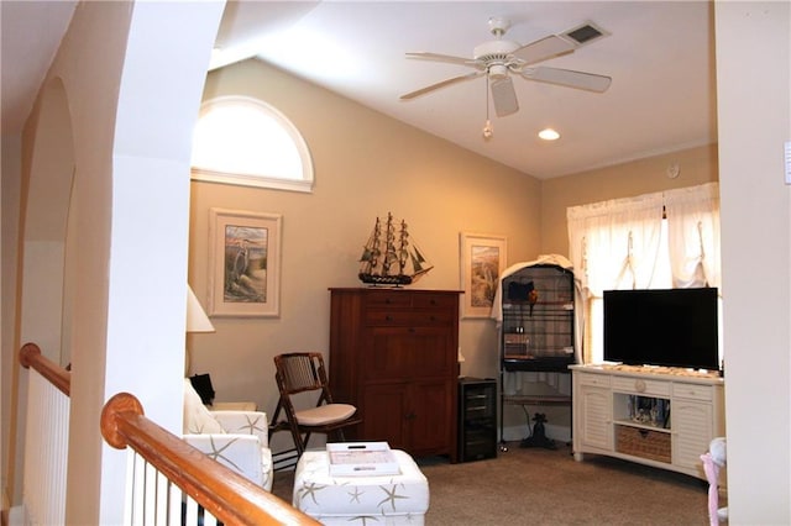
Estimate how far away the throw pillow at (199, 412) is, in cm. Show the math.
Endpoints: (189, 379), (189, 434)
Real span: about 28.0 cm
Span in pixels = 434 - 379 = 55 px
Focal length: about 640 px
Distance from the camera = focal length * real span / span in pixels = 640 * 28.0 / 55 = 325.8 cm
